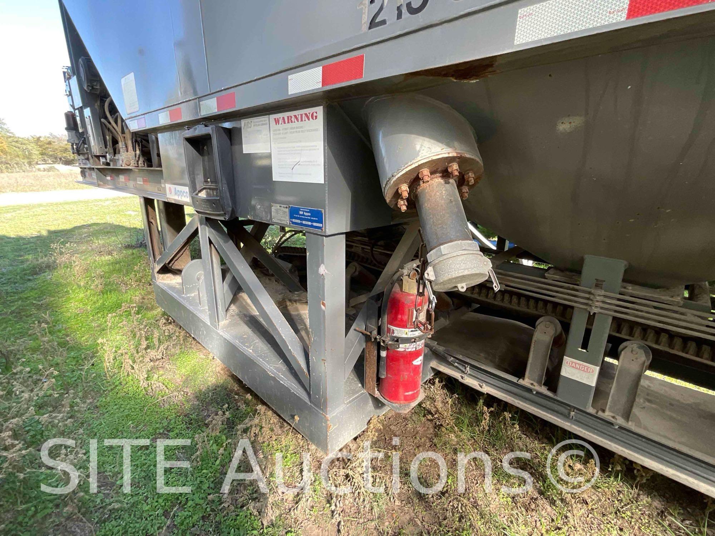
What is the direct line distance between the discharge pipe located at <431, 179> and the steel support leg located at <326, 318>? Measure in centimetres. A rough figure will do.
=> roughly 67 cm
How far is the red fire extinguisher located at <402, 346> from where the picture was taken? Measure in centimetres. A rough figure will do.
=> roughly 163 cm
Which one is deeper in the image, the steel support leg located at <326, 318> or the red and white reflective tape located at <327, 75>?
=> the steel support leg
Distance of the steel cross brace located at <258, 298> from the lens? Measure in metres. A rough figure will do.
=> roughly 1.89 m
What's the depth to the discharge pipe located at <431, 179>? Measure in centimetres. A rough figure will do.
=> roughly 121 cm
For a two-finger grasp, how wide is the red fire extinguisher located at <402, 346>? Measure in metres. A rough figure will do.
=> roughly 0.18 m
